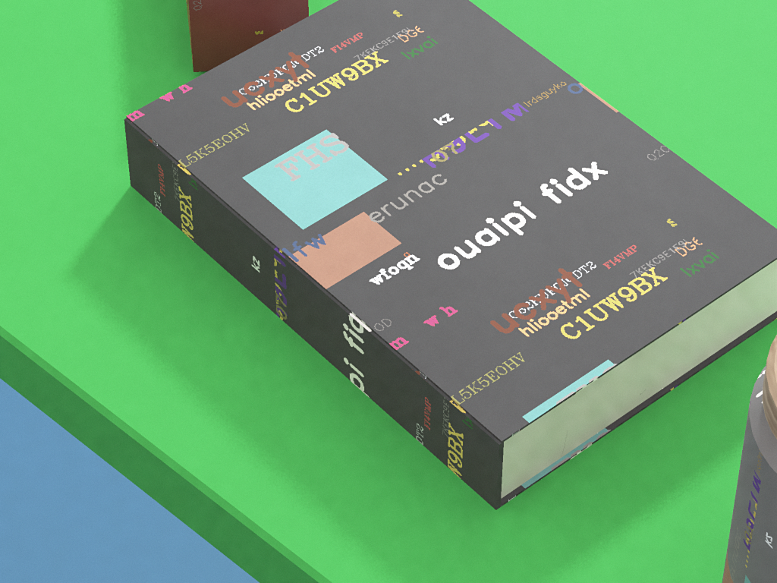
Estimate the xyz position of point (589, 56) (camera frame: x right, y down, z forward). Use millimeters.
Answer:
(79, -92, 1029)

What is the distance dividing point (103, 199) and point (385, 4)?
130mm

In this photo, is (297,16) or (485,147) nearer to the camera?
(485,147)

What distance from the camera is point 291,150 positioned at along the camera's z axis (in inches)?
37.05

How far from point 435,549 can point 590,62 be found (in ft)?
0.815

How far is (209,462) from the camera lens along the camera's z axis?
0.886 meters

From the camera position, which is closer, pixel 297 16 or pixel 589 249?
pixel 589 249

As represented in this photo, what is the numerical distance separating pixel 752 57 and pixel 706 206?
4.99 inches

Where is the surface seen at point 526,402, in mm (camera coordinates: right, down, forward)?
(45, 36, 859)

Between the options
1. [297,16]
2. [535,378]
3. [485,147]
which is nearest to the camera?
[535,378]

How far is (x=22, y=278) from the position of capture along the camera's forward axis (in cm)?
94.5

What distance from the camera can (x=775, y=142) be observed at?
0.995 m

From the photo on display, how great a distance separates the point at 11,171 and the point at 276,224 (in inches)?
4.91

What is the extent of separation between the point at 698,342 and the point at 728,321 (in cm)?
1.5

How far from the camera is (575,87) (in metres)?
0.964

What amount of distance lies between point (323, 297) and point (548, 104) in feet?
0.406

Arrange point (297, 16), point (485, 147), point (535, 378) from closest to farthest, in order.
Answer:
point (535, 378) → point (485, 147) → point (297, 16)

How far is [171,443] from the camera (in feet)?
2.925

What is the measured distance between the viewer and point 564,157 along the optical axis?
93.9 centimetres

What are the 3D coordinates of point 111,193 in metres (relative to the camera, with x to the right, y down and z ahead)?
(-0.103, -0.036, 0.975)

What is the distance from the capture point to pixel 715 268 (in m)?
0.901

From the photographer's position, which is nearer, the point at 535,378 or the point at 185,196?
the point at 535,378

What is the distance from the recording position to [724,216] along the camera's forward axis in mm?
918
